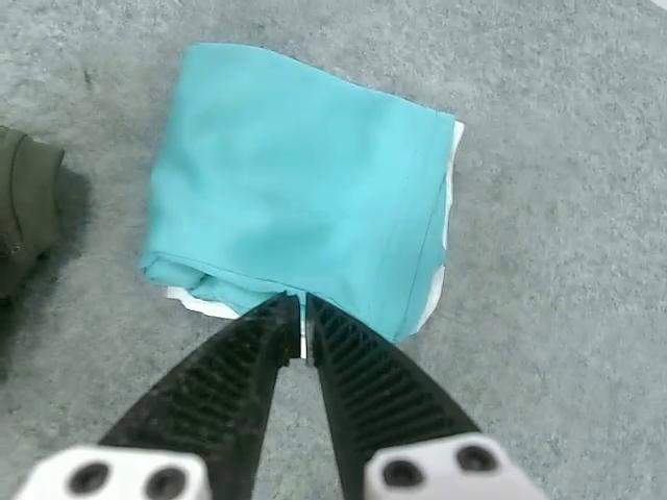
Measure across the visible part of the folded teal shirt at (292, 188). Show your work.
Real size ≈ 16.9 cm
Opposite edges: (154, 163), (447, 217)
Size in the image = √((447 − 154)² + (217 − 163)²) = 298 px
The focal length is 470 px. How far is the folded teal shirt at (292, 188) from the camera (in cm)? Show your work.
Distance from the camera = focal length × real size / size in the image = 470 × 16.9 / 298 = 26.7 cm
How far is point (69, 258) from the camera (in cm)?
25.6
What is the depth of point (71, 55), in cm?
26.2
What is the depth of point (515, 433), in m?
0.34
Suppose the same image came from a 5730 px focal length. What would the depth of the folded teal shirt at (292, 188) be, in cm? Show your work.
Distance from the camera = focal length × real size / size in the image = 5730 × 16.9 / 298 = 325.0 cm
